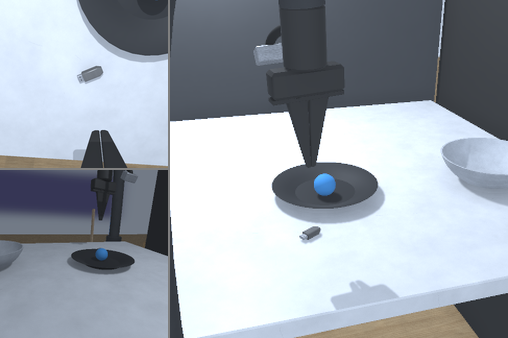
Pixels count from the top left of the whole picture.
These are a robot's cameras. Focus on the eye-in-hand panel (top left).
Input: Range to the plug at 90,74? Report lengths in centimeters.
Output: I'd estimate 25.9 centimeters.
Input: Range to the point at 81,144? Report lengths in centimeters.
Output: I'd estimate 32.5 centimeters.
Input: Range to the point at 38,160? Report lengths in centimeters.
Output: I'd estimate 119.5 centimeters.
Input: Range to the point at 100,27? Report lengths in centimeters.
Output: I'd estimate 22.6 centimeters.
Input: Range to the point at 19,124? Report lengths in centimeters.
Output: I'd estimate 30.3 centimeters.
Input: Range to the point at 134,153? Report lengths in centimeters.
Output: I'd estimate 33.8 centimeters.
